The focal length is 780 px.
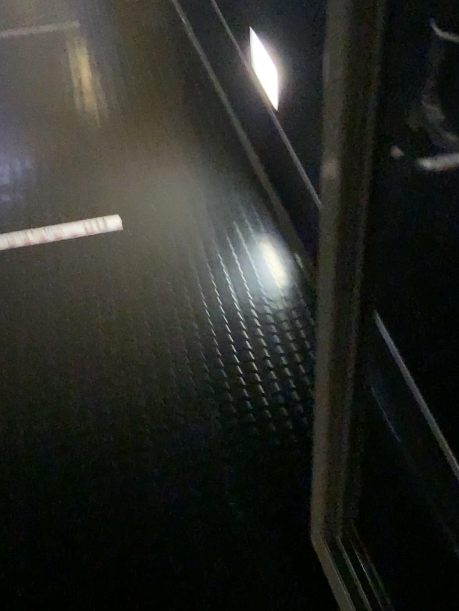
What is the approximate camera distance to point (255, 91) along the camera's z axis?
212 cm

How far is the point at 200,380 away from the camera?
164 cm

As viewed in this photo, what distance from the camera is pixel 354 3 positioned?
24.8 inches

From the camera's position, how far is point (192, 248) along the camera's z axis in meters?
2.01

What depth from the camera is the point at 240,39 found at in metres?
2.29

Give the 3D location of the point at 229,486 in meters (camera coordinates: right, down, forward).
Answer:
(0.00, 0.33, 1.43)

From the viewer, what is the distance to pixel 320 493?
110 centimetres

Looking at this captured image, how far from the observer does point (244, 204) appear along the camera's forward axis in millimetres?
2158

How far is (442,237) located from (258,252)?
52.4 inches

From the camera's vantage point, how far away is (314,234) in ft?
5.84

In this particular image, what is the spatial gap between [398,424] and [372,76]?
36cm

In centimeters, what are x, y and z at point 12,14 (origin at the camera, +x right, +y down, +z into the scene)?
(-97, -130, 347)

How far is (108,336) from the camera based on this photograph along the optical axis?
177 cm

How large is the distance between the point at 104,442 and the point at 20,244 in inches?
29.2

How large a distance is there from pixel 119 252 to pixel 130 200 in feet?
0.80

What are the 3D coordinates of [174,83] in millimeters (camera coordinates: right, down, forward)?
(-199, -801, 2796)

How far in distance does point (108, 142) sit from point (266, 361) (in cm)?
116
